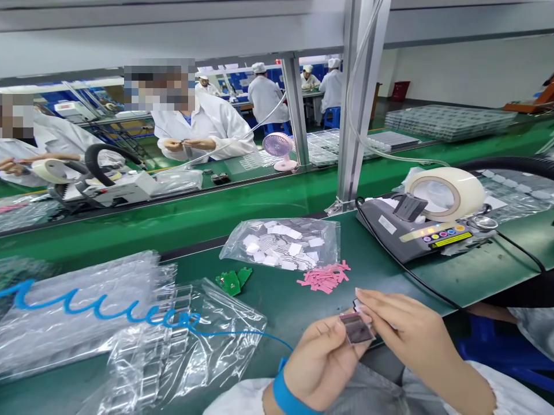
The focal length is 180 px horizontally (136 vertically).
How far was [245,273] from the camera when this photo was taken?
0.433 metres

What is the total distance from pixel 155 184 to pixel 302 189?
62.7 cm

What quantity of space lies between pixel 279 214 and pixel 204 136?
67.1cm

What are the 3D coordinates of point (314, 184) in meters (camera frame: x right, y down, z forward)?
(0.185, -0.148, 0.882)

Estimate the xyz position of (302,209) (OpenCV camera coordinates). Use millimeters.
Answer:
(146, 14, 1018)

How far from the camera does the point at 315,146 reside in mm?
929

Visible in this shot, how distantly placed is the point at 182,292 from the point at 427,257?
55.4 cm

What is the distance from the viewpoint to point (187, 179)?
88.8 centimetres

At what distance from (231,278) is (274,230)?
16.9 cm

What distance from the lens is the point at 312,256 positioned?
0.418 m

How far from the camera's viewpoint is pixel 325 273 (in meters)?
0.381

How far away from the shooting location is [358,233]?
46.1 centimetres

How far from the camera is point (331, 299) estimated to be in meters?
0.345

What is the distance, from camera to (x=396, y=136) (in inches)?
36.33

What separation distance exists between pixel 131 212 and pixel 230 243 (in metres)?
0.538

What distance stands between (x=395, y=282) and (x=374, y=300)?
0.202 metres

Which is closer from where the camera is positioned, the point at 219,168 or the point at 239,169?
the point at 239,169

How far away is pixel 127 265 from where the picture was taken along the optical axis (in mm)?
455

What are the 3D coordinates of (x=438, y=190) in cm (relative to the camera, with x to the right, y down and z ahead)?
(32.2, -4.6, 31.8)
